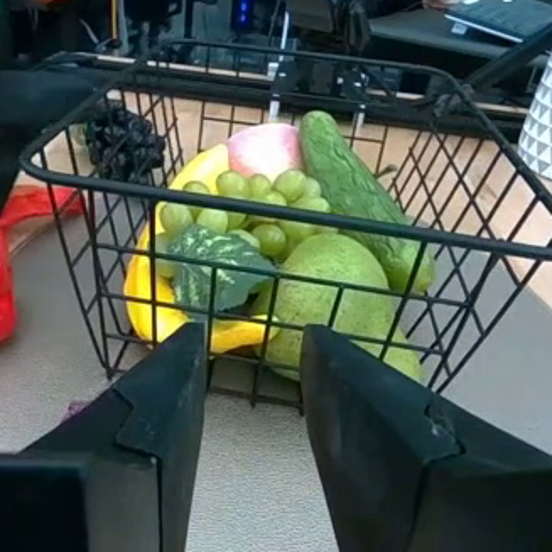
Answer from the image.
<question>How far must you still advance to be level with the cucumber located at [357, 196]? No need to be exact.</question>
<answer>22 cm from the fingertips.</answer>
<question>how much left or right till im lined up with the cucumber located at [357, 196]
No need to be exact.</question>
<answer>Maybe 8 cm right.</answer>
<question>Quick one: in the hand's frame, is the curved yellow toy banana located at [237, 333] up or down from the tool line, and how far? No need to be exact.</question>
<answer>It's 7 cm down in the gripper's frame.</answer>
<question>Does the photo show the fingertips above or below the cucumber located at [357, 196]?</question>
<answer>In the photo, the fingertips are below the cucumber located at [357, 196].</answer>
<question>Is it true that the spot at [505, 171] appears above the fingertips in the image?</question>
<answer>Yes.</answer>
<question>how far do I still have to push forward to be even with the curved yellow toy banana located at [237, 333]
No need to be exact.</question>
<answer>14 cm in the pointing direction.</answer>
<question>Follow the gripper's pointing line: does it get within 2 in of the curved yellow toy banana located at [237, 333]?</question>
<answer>No.</answer>
